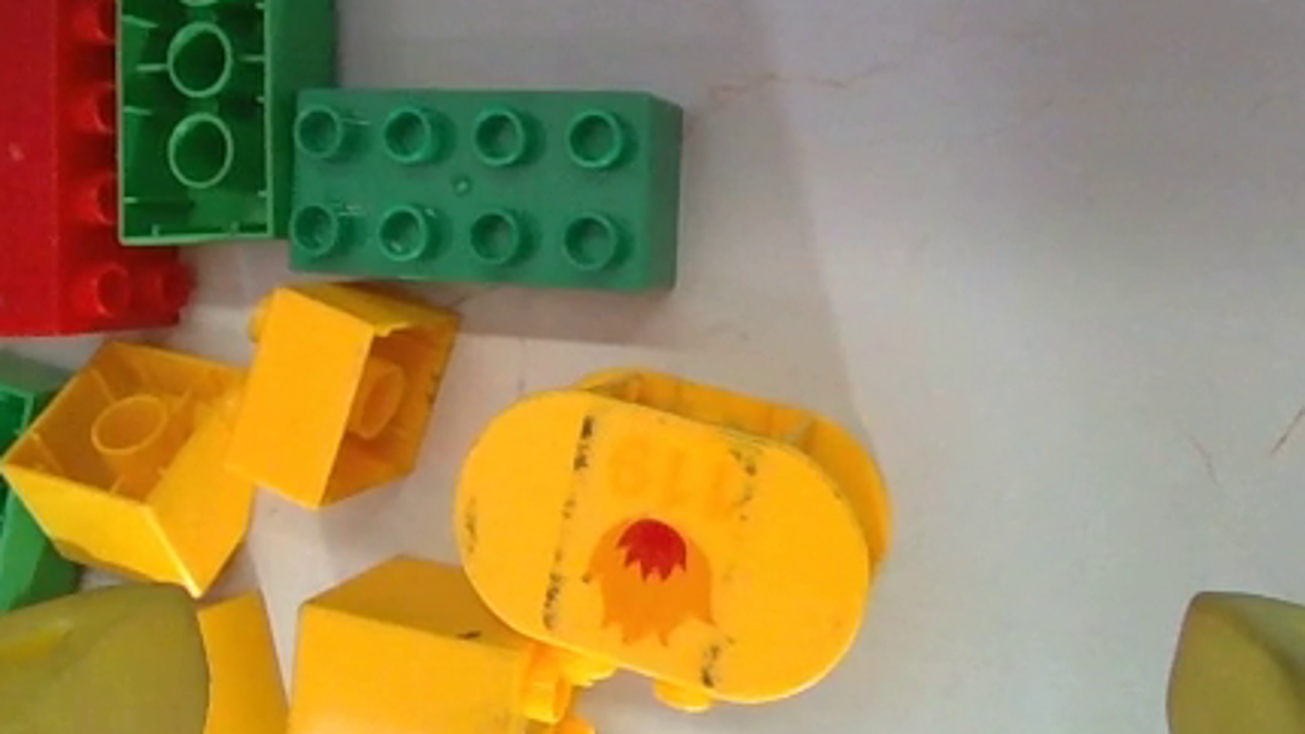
If the robot must leave behind whichever item appears nearer the top of the photo, which of the yellow brick near 116,471 or the green brick near 529,189 does it take? The yellow brick
Suppose the yellow brick near 116,471 moved straight down the image without any sideways drift. Would it end up in the right half of the frame? No
To make space for a caption beside the yellow brick near 116,471, away from the yellow lego near 432,723, should the image be padded on the right or left edge? Left
To drag a selection box from the center of the yellow lego near 432,723 to the center of the yellow brick near 116,471 in top-origin pixel coordinates, would the y displacement be negative or positive? Negative
